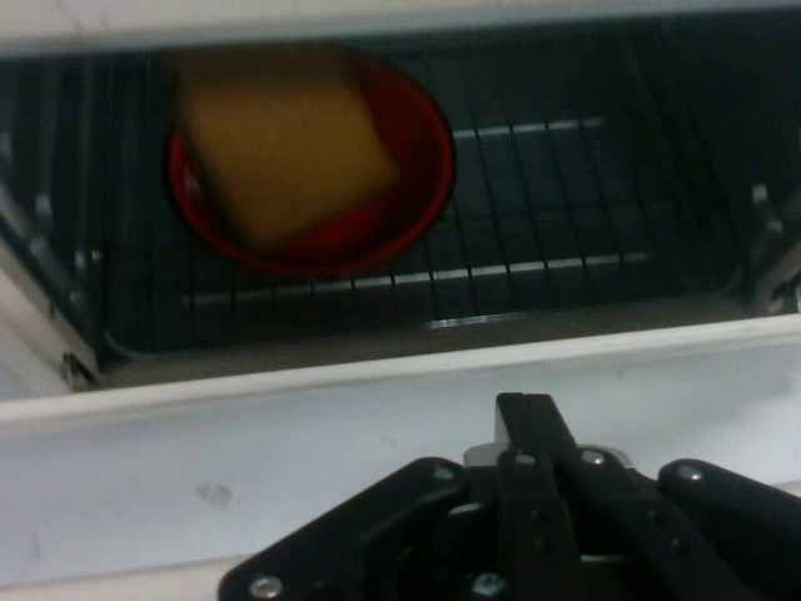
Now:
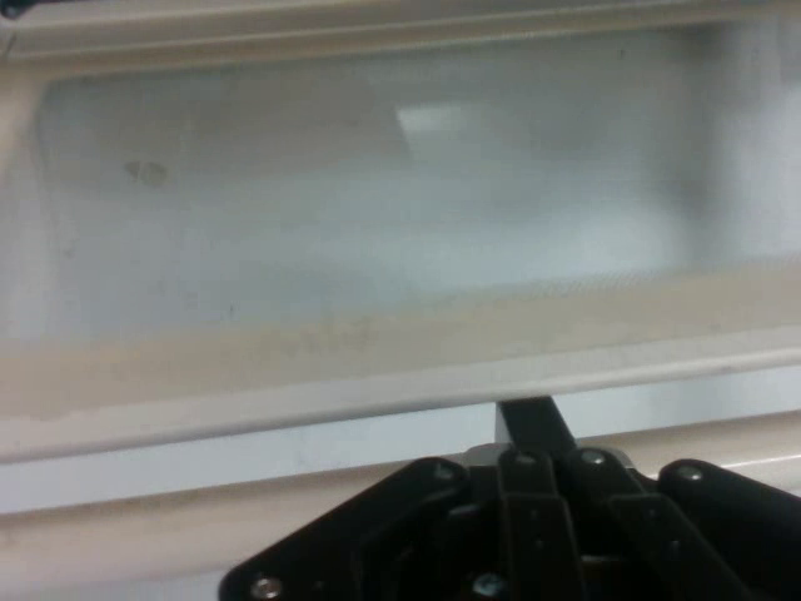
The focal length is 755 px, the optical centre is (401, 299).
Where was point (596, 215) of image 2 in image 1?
hidden
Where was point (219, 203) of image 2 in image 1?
[280, 515]
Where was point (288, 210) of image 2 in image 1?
hidden
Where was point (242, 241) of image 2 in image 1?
hidden
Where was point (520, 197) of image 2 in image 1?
hidden
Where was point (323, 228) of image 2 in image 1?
hidden
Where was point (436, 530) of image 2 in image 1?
moved
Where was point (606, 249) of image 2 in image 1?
hidden
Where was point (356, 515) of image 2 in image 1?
on the gripper
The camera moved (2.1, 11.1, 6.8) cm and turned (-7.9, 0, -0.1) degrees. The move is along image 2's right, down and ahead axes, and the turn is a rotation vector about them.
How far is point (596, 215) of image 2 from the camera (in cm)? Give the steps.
In image 1: hidden, so can't triangulate
Estimated depth: about 38.8 cm
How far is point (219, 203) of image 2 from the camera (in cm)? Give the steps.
In image 1: (280, 515)
Lens distortion: small
Corrected for the turn = (280, 515) rotated by (7.9, 0, 0.1) degrees = (283, 406)
Parallax in y = 406 - 203 = 203 px
Pixels from centre = 406 - 299 = 107 px
Depth = (focal length * move down - pixels from centre * move ahead) / parallax = (755 * 11.1 - 107 * 6.8) / 203 = (8380.5 - 727.6) / 203 = 7652.9 / 203 = 37.7 cm
